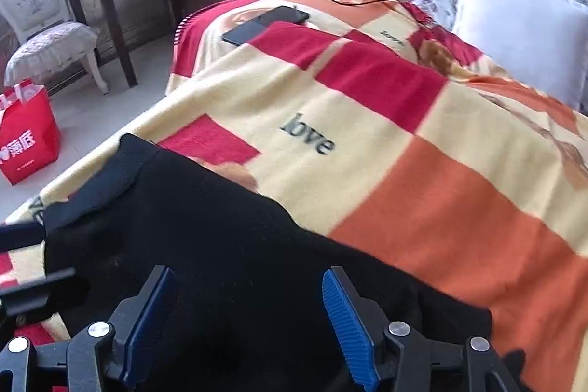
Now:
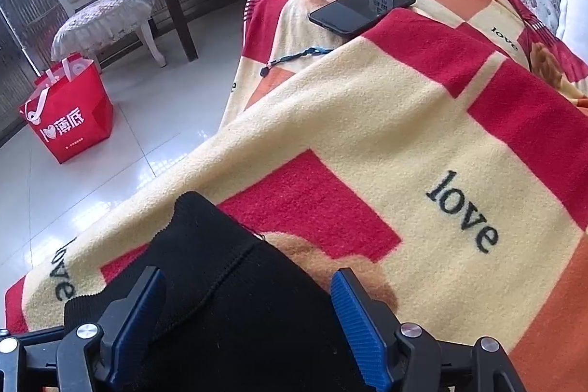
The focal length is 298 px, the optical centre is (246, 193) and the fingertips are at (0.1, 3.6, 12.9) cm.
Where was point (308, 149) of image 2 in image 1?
[204, 113]
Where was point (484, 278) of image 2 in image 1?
[322, 167]
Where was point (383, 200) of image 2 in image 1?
[250, 134]
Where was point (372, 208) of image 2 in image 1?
[242, 139]
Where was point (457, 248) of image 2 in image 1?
[300, 153]
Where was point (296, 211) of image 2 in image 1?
[194, 145]
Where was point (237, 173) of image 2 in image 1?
[157, 131]
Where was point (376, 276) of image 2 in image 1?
[242, 171]
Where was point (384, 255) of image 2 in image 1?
[248, 160]
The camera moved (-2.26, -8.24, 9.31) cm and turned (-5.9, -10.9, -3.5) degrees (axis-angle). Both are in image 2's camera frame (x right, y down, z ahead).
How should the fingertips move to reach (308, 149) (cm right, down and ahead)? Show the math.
Match in image 1: (204, 113)
Lens distortion: small
Corrected for the turn = (204, 113) rotated by (5.9, 10.9, 3.5) degrees = (267, 79)
Disparity in y = 79 - 149 = -70 px
Pixels from centre = 79 - 193 = -114 px
Depth = (focal length * move down - pixels from centre * move ahead) / disparity = (298 * (-8.24) - (-114) * 9.31) / (-70) = (-2455.52 - (-1061.34)) / (-70) = -1394.18 / (-70) = 19.9 cm
Right of the camera ~ 4.3 cm
Down from the camera ~ -3.1 cm
From the fingertips = (right, down, depth) - fingertips = (4.3, -3.1, 19.9) - (0.1, 3.6, 12.9) = (4.2, -6.7, 7.0) cm
Between the fingers? no
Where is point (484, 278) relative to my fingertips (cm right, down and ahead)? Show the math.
Match in image 1: (322, 167)
Lens distortion: too large to triangulate
Depth ~ 11.5 cm
Right of the camera ~ 12.6 cm
Down from the camera ~ 4.5 cm
From the fingertips = (right, down, depth) - fingertips = (12.6, 4.5, 11.5) - (0.1, 3.6, 12.9) = (12.5, 0.9, -1.4) cm
Between the fingers? no
